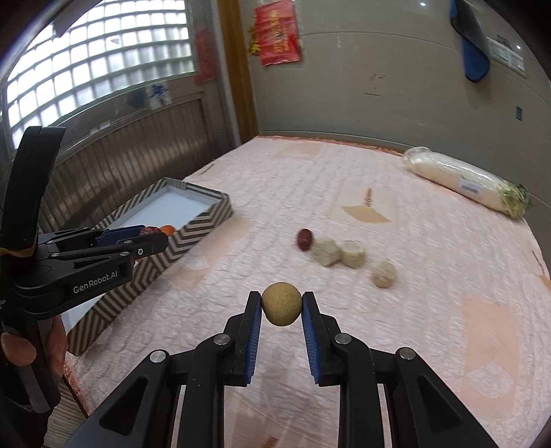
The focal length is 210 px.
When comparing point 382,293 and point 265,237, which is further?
point 265,237

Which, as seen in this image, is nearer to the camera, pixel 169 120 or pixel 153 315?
pixel 153 315

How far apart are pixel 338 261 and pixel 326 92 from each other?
650 mm

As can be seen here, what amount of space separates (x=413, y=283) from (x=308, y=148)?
1.472 feet

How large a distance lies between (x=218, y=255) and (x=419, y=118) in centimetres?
70.8

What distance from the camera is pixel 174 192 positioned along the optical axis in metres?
0.41

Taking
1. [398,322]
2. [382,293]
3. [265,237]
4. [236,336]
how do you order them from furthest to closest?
[265,237] > [382,293] > [398,322] > [236,336]

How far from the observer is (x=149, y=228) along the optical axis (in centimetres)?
18.1

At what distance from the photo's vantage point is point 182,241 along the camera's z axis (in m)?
0.26

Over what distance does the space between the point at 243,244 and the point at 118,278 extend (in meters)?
0.17

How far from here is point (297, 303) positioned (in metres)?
0.11

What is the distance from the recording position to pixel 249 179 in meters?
0.41

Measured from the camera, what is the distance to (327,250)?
0.721ft

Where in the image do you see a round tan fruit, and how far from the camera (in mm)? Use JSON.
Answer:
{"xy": [281, 308], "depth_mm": 108}

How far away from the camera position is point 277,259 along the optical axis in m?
0.25

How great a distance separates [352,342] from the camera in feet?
0.24

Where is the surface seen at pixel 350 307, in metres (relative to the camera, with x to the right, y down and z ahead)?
(0.071, 0.060, 0.189)

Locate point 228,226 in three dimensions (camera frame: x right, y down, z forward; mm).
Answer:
(-70, -26, 302)
